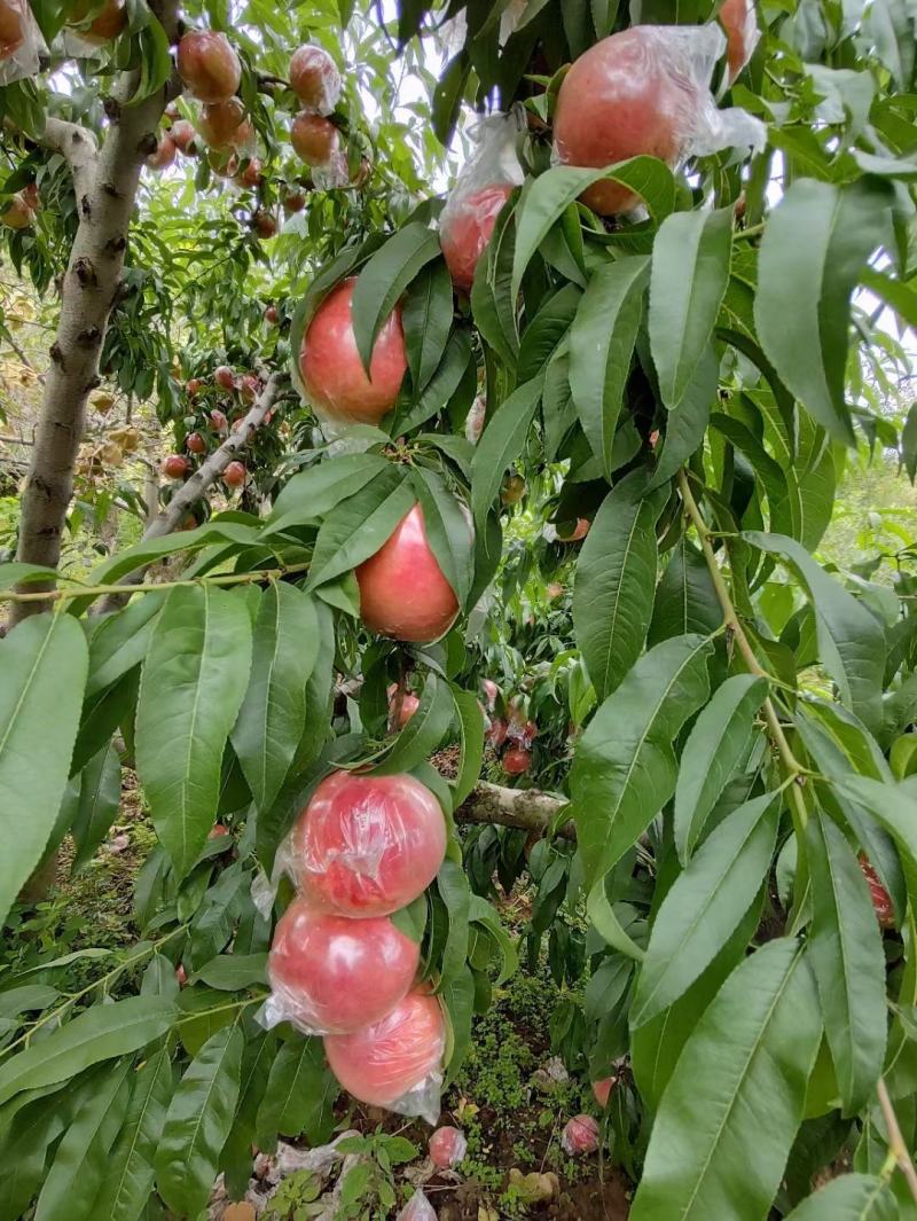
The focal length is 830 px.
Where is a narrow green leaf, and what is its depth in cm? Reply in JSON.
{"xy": [847, 962], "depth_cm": 34.3}
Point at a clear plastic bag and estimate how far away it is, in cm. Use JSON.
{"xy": [644, 106], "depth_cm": 45.8}
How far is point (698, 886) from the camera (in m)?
0.369
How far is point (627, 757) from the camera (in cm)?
39.8
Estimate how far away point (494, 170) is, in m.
0.533
